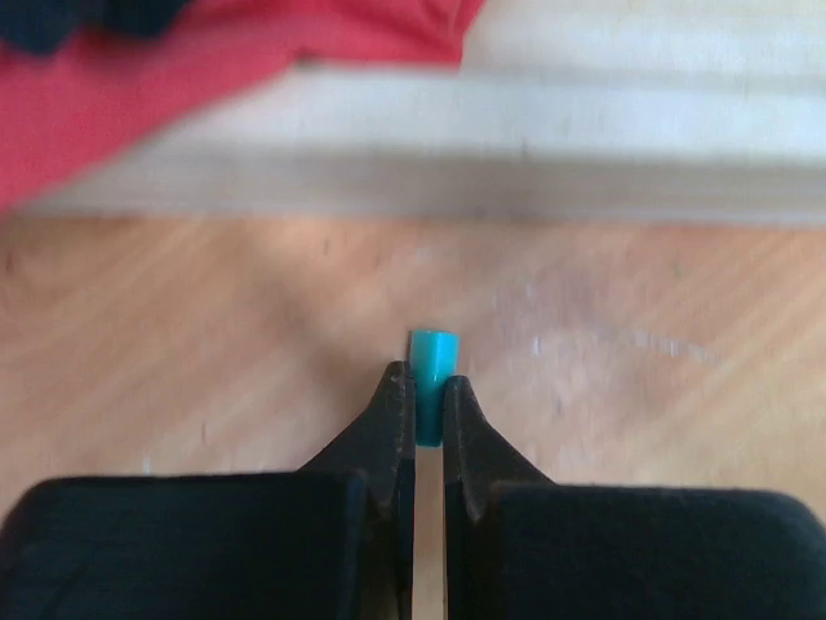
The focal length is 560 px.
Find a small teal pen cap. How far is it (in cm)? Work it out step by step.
Location: (436, 362)
Opposite edges: (433, 331), (433, 446)
Span in the image = 446 - 331 = 115 px
Real span ≈ 2.9 cm
Depth = focal length · real span / span in the image = 560 · 2.9 / 115 = 14.1 cm
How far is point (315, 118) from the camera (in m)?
0.10
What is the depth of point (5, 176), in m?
0.10
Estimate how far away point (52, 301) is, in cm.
14.9
